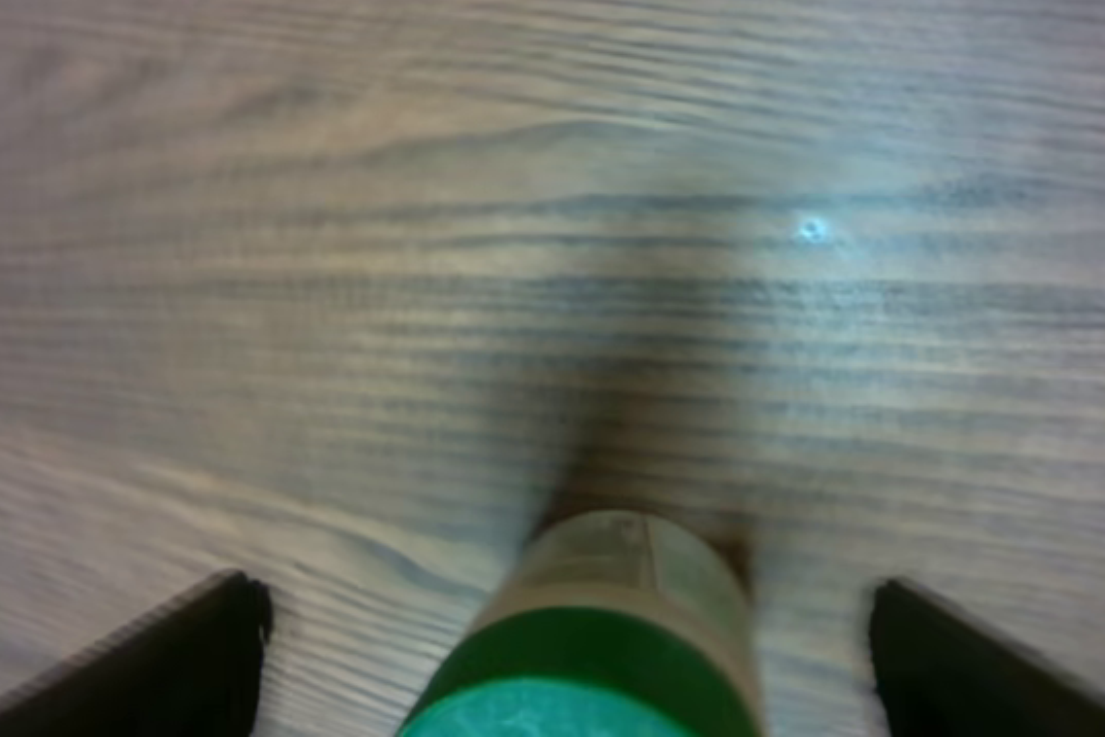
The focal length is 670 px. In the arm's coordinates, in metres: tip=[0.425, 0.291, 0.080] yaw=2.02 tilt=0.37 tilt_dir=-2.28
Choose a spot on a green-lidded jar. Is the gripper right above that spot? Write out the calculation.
Green-lidded jar: pixel (603, 651)
Where the gripper would land: (632, 465)
Gap right in the image ≈ 0.003 m
Gap up in the image ≈ -0.010 m
Image right, in the arm's axes = (cos(yaw), sin(yaw)) = (cos(2.02), sin(2.02)) = (-0.434, 0.901)
Image up, in the arm's axes = (-sin(yaw), cos(yaw)) = (-0.901, -0.434)
Move = gap right * image right + gap up * image up = 0.003 * (-0.434, 0.901) + (-0.010) * (-0.901, -0.434) = (0.008, 0.007) m
Target = tip + move = (0.425, 0.291) + (0.008, 0.007) = (0.433, 0.298) m
Distance to move = sqrt(0.008^2 + 0.007^2) = 0.011 m
Lined up (within 0.02 m)? 0.011 < 0.02, so yes
